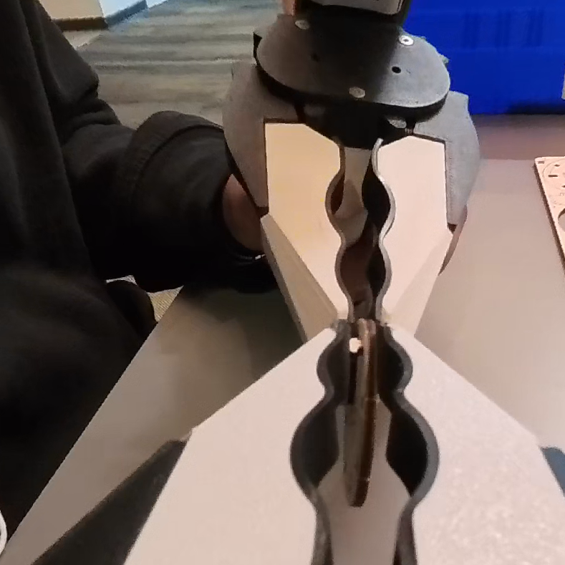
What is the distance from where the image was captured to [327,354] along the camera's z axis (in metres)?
0.120

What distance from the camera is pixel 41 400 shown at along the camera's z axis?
271mm

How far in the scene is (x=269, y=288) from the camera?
0.337 metres

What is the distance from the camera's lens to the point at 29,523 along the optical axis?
0.748 ft

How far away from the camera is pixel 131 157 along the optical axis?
36.9cm

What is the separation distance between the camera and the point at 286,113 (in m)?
0.214

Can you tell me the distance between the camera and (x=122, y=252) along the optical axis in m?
0.377

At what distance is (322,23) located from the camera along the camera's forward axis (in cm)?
24.3

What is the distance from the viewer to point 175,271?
362 mm
